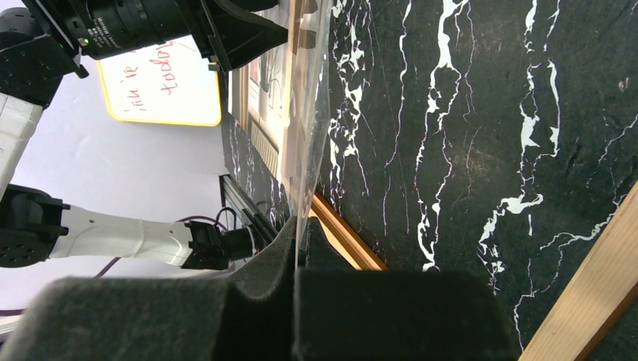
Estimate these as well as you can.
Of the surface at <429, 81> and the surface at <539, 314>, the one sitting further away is the surface at <429, 81>.
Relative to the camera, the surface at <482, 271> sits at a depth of 199 millimetres.
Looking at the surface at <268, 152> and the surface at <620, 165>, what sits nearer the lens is the surface at <620, 165>.
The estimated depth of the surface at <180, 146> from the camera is 841 millimetres.
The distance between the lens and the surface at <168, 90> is 709 millimetres.
